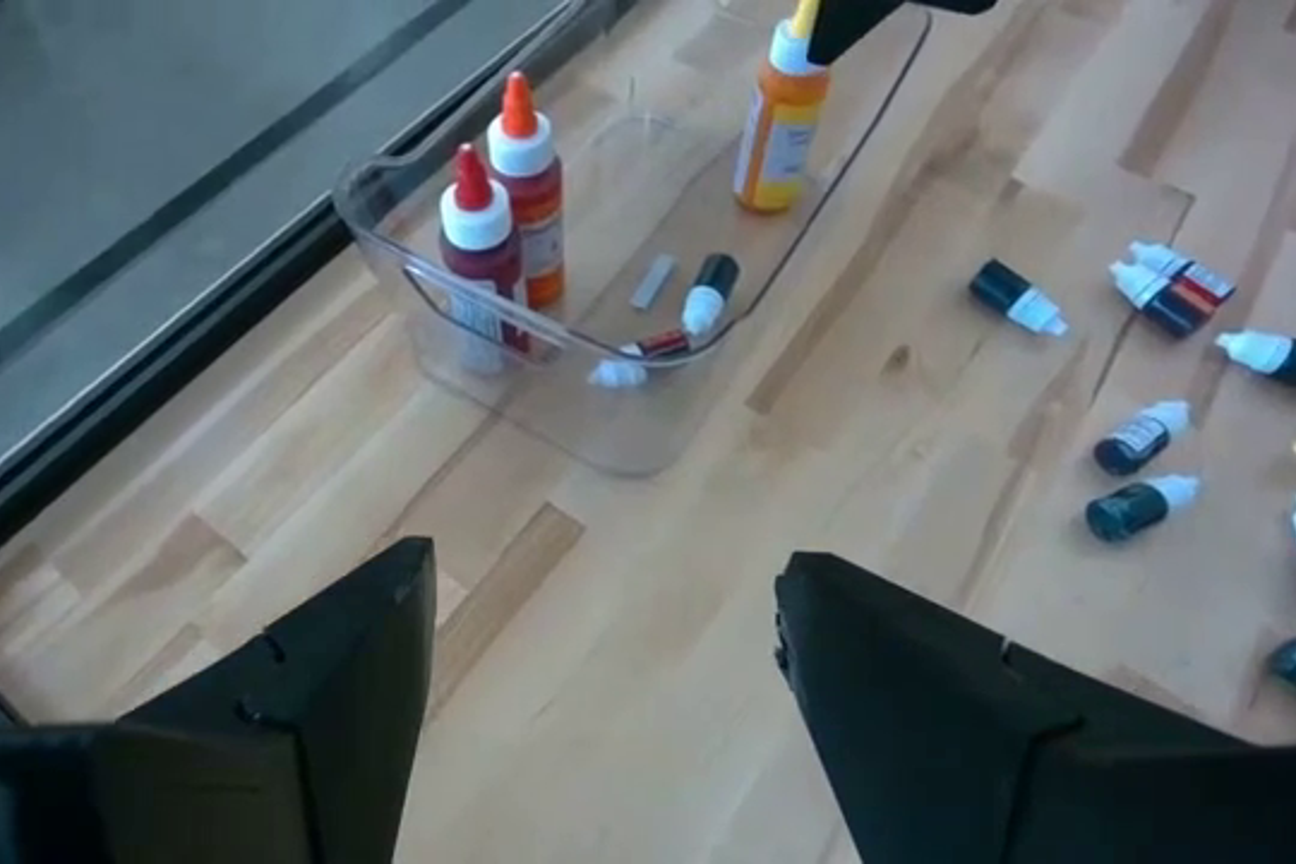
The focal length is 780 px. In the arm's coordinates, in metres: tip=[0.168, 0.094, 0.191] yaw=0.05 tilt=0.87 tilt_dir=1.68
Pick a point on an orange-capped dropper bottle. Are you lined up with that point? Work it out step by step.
Orange-capped dropper bottle: pixel (524, 157)
Where the gripper would land, going straight down: (609, 770)
Offset right in the picture ≈ -0.027 m
Offset up in the picture ≈ 0.225 m
Picture right, in the arm's axes = (cos(yaw), sin(yaw)) = (cos(0.05), sin(0.05)) = (0.999, 0.050)
Picture up, in the arm's axes = (-sin(yaw), cos(yaw)) = (-0.050, 0.999)
Move = offset right × picture right + offset up × picture up = -0.027 × (0.999, 0.050) + 0.225 × (-0.050, 0.999) = (-0.038, 0.223) m
Target = tip + move = (0.168, 0.094) + (-0.038, 0.223) = (0.130, 0.317) m
Distance to move = √((-0.038)² + 0.223²) = 0.226 m
Lined up (within 0.02 m)? 0.226 ≥ 0.02, so no
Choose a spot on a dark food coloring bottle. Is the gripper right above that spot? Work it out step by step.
Dark food coloring bottle: pixel (1131, 445)
Where the gripper would land, going straight down: (609, 770)
Offset right in the picture ≈ 0.237 m
Offset up in the picture ≈ 0.129 m
Picture right, in the arm's axes = (cos(yaw), sin(yaw)) = (cos(0.05), sin(0.05)) = (0.999, 0.050)
Picture up, in the arm's axes = (-sin(yaw), cos(yaw)) = (-0.050, 0.999)
Move = offset right × picture right + offset up × picture up = 0.237 × (0.999, 0.050) + 0.129 × (-0.050, 0.999) = (0.230, 0.141) m
Target = tip + move = (0.168, 0.094) + (0.230, 0.141) = (0.398, 0.235) m
Distance to move = √(0.230² + 0.141²) = 0.270 m
Lined up (within 0.02 m)? 0.270 ≥ 0.02, so no
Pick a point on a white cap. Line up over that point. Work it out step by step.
White cap: pixel (1254, 349)
Where the gripper would land, going straight down: (609, 770)
Offset right in the picture ≈ 0.309 m
Offset up in the picture ≈ 0.179 m
Picture right, in the arm's axes = (cos(yaw), sin(yaw)) = (cos(0.05), sin(0.05)) = (0.999, 0.050)
Picture up, in the arm's axes = (-sin(yaw), cos(yaw)) = (-0.050, 0.999)
Move = offset right × picture right + offset up × picture up = 0.309 × (0.999, 0.050) + 0.179 × (-0.050, 0.999) = (0.300, 0.194) m
Target = tip + move = (0.168, 0.094) + (0.300, 0.194) = (0.468, 0.288) m
Distance to move = √(0.300² + 0.194²) = 0.357 m
Already lined up (within 0.02 m)? 0.357 ≥ 0.02, so no
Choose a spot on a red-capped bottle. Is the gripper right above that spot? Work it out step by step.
Red-capped bottle: pixel (481, 248)
Where the gripper would land, going straight down: (609, 770)
Offset right in the picture ≈ -0.044 m
Offset up in the picture ≈ 0.182 m
Picture right, in the arm's axes = (cos(yaw), sin(yaw)) = (cos(0.05), sin(0.05)) = (0.999, 0.050)
Picture up, in the arm's axes = (-sin(yaw), cos(yaw)) = (-0.050, 0.999)
Move = offset right × picture right + offset up × picture up = -0.044 × (0.999, 0.050) + 0.182 × (-0.050, 0.999) = (-0.053, 0.180) m
Target = tip + move = (0.168, 0.094) + (-0.053, 0.180) = (0.115, 0.274) m
Distance to move = √((-0.053)² + 0.180²) = 0.188 m
Lined up (within 0.02 m)? 0.188 ≥ 0.02, so no
